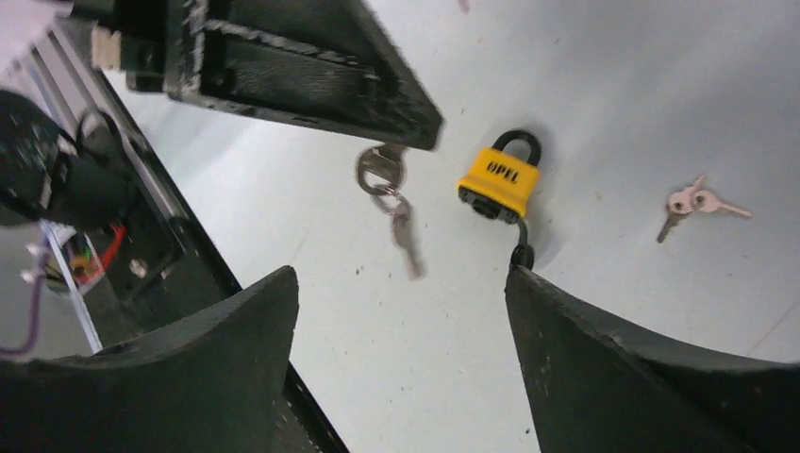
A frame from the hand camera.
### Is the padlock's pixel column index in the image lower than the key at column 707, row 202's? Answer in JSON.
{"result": "yes"}

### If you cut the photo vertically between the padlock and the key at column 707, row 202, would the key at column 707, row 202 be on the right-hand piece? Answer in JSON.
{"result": "yes"}

